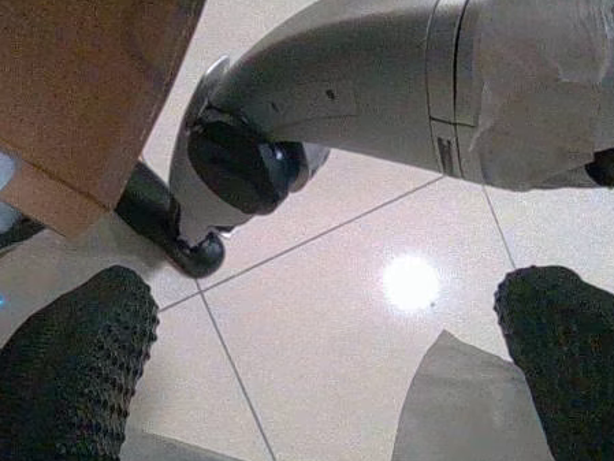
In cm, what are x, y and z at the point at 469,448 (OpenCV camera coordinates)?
(2.8, 3.7, 9.6)

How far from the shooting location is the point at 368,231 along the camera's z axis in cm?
76.8

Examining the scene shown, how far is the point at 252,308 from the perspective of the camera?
685mm

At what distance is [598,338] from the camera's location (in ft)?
0.258

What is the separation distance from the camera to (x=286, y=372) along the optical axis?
2.275ft

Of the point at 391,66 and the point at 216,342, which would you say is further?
the point at 216,342

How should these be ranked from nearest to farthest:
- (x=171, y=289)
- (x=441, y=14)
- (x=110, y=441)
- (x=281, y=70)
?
1. (x=110, y=441)
2. (x=441, y=14)
3. (x=281, y=70)
4. (x=171, y=289)

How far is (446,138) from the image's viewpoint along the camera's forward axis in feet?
0.724

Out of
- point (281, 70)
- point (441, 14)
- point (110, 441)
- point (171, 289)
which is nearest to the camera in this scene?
point (110, 441)

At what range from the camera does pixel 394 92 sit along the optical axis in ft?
0.739

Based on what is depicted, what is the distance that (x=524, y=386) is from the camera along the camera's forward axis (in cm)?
10.1

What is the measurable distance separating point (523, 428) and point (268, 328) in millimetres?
608

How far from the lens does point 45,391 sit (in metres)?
0.064

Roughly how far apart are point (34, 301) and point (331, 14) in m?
0.492

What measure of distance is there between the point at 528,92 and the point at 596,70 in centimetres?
2.2

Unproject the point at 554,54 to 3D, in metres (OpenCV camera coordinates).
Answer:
(0.075, -0.054, 0.175)

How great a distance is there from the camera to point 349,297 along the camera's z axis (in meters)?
0.743

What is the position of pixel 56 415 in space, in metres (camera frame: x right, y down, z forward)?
(-0.029, 0.021, 0.063)

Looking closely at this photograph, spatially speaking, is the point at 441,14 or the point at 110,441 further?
the point at 441,14

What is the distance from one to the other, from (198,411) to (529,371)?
0.603m

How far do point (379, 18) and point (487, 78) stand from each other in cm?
5.4

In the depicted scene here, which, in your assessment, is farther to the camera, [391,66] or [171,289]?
[171,289]
